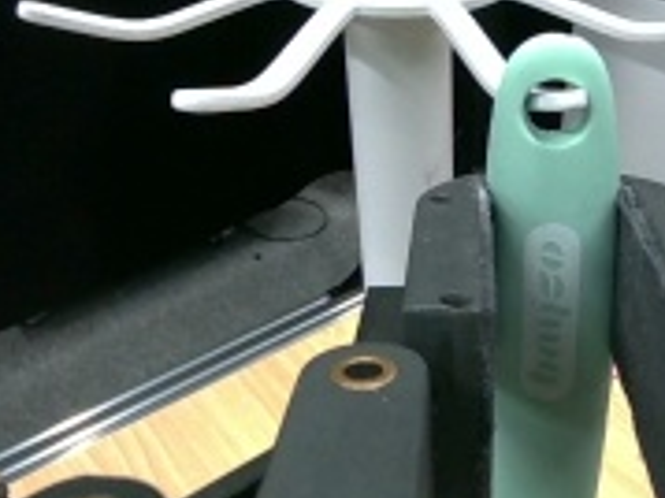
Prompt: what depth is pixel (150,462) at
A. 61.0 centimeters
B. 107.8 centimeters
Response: A.

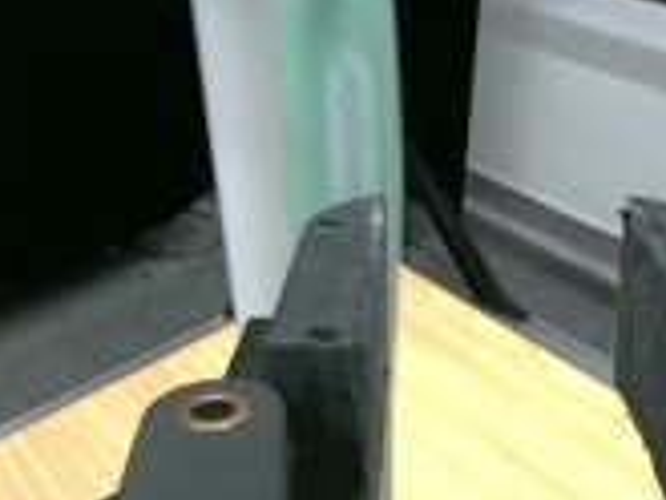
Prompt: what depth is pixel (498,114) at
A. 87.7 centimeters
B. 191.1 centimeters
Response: B.

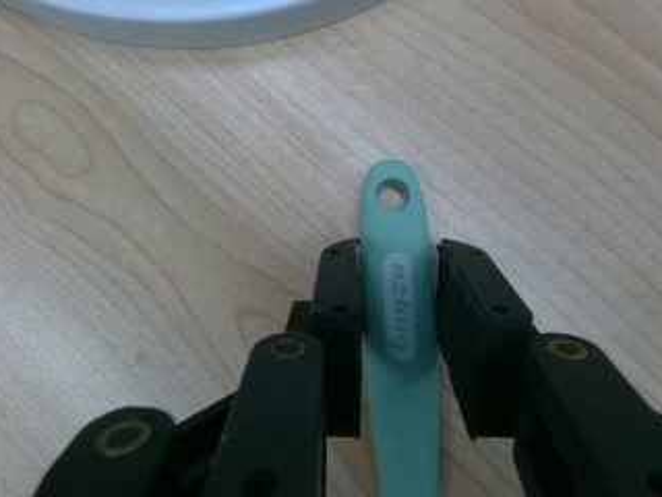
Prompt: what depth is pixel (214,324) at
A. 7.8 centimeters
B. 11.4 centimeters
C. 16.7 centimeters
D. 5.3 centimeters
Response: B.

